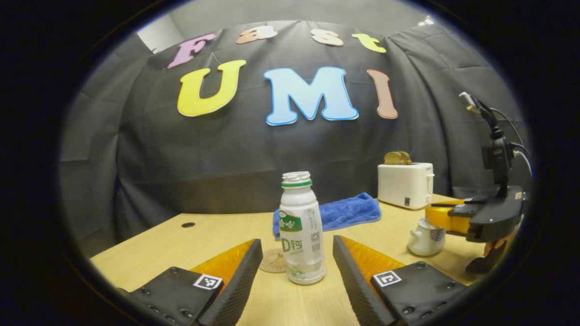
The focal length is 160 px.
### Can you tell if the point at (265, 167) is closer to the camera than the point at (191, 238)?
no

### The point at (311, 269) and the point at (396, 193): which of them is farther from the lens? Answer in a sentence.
Given the point at (311, 269) and the point at (396, 193), the farther one from the lens is the point at (396, 193).

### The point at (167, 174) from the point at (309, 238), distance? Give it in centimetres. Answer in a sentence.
Measured in 3D, the distance from the point at (167, 174) to the point at (309, 238) is 68.8 centimeters.

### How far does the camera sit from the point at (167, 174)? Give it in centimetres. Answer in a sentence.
By my estimate, the point at (167, 174) is 55.3 centimeters from the camera.

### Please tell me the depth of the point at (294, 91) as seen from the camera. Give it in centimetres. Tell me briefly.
The point at (294, 91) is at a depth of 58.9 centimeters.

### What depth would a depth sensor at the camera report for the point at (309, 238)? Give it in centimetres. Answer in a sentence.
In this image, the depth of the point at (309, 238) is roughly 17.7 centimeters.

